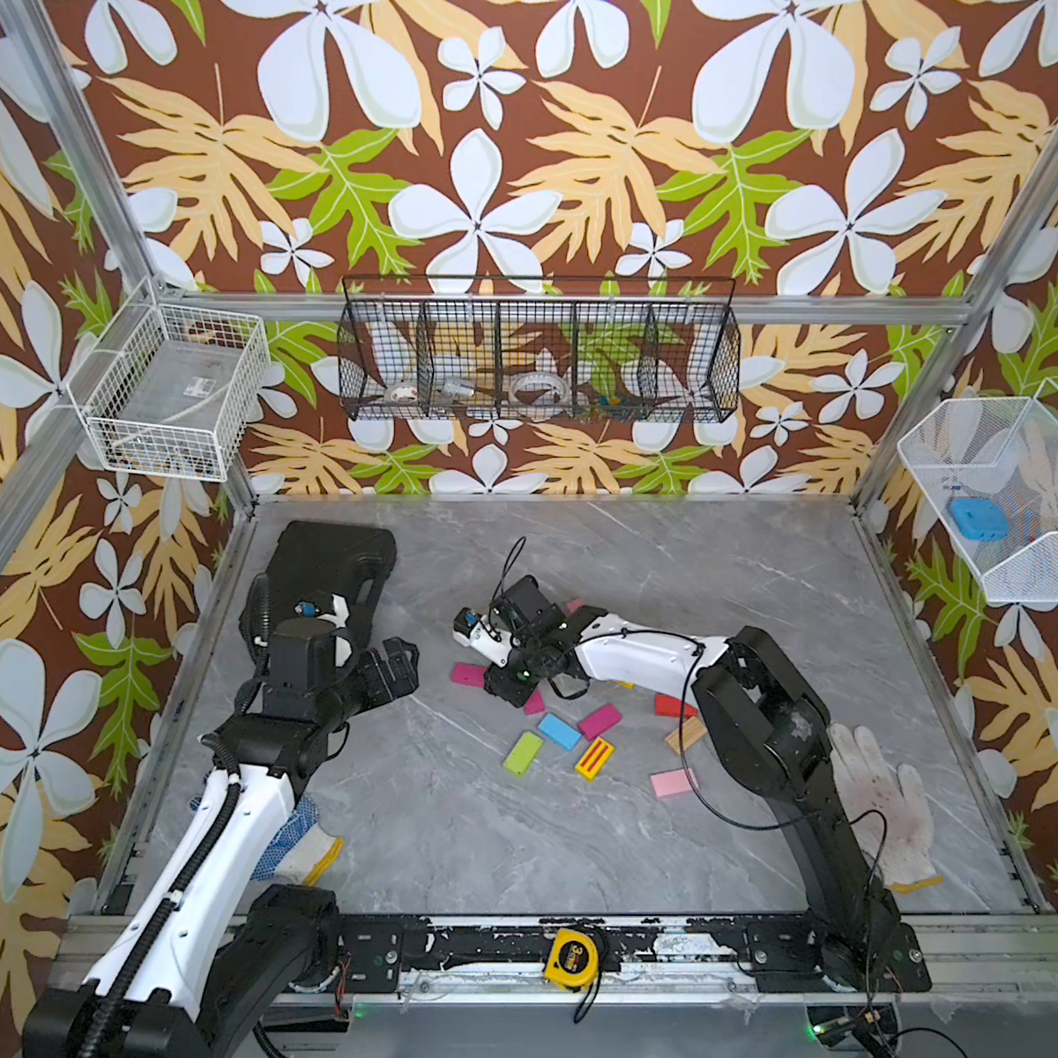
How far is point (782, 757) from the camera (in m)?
0.557
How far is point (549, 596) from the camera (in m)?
1.090
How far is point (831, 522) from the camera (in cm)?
120.4
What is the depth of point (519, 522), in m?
1.204
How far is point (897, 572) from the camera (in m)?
1.176
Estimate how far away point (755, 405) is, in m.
1.108
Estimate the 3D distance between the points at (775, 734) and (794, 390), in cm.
71.8
